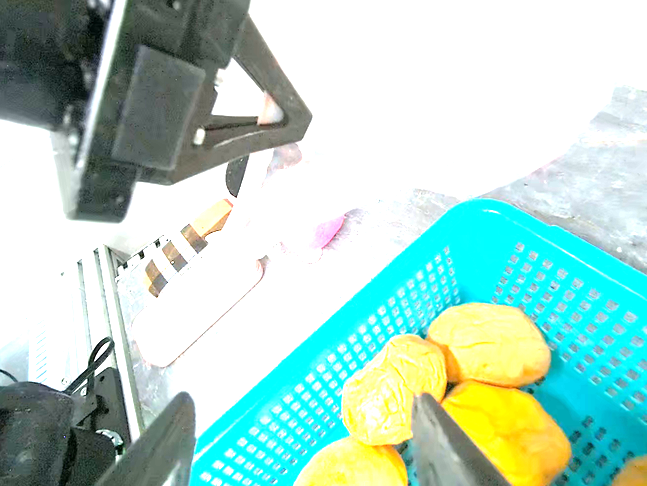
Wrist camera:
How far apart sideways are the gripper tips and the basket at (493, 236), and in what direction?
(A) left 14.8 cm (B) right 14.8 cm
B
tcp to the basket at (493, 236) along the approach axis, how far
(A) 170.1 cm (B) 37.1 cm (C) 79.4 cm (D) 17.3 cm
D
